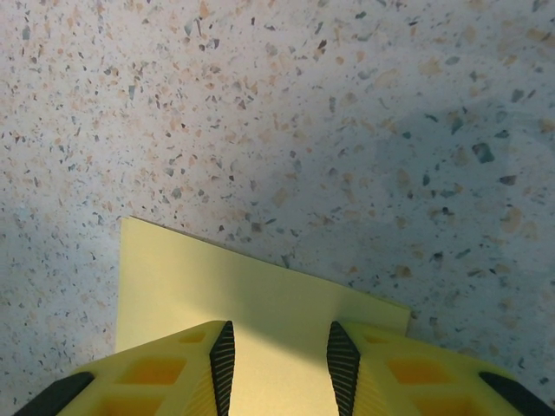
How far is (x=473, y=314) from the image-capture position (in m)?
0.079

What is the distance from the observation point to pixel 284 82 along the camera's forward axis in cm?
8.8

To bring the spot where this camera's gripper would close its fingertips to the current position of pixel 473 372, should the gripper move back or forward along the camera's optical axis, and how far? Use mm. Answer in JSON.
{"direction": "back", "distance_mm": 31}

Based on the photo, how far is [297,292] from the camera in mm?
95

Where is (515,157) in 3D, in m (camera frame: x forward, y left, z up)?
(0.071, -0.050, 0.011)

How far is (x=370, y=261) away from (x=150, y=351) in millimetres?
55

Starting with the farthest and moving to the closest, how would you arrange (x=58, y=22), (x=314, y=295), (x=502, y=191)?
1. (x=58, y=22)
2. (x=314, y=295)
3. (x=502, y=191)

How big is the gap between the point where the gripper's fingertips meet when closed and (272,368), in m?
0.017

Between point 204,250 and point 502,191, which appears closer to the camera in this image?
point 502,191

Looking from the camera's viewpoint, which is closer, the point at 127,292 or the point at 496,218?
the point at 496,218

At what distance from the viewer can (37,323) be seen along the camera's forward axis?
14.7cm

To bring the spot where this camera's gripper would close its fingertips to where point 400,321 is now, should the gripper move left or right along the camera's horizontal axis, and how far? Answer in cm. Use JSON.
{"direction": "right", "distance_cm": 2.9}

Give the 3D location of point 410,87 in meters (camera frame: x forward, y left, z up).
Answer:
(0.077, -0.030, 0.028)

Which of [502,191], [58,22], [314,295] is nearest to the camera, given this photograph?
[502,191]

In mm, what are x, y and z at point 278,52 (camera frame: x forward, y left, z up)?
(87, 0, 41)

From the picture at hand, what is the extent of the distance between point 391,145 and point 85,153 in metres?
0.103

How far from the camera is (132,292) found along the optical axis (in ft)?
0.397

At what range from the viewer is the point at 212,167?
10.0 centimetres

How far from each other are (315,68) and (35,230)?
0.129 meters

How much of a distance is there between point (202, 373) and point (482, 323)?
0.064 metres

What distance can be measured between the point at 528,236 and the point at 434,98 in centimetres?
3.6

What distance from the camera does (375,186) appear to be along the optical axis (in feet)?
0.272

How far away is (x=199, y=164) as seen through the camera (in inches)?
4.00

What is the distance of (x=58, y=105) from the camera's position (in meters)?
0.122

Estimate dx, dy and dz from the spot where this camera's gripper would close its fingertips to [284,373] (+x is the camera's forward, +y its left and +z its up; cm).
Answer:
(0.8, 0.0, -1.4)

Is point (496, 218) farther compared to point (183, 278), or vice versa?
point (183, 278)

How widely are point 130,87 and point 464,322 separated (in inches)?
4.57
